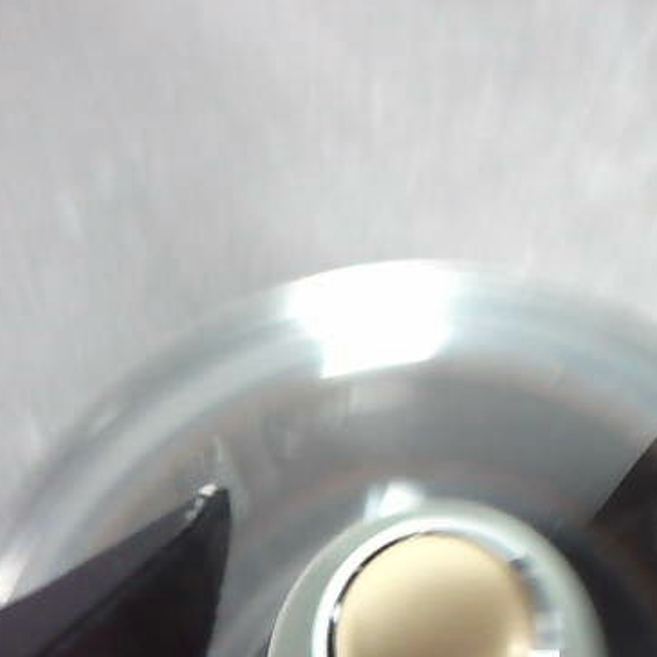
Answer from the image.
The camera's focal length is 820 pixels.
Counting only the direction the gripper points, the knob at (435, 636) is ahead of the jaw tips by 2 centimetres.
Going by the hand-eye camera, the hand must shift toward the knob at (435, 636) down.
